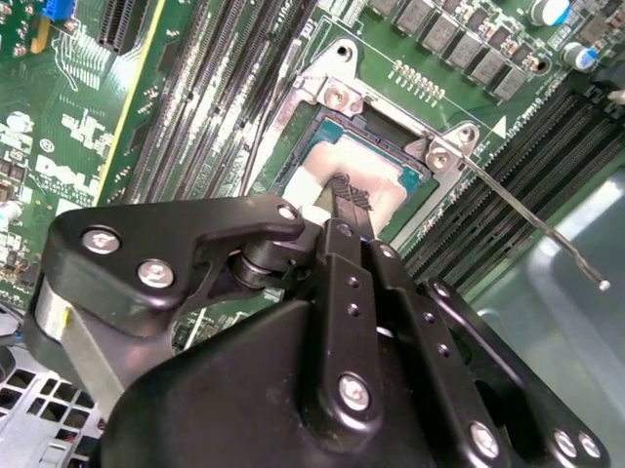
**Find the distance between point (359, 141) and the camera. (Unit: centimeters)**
14.4

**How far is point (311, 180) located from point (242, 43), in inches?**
2.1

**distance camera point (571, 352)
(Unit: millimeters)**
142

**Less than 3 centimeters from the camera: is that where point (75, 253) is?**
No.

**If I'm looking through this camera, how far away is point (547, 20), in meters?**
0.119

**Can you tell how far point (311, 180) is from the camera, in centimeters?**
15.0

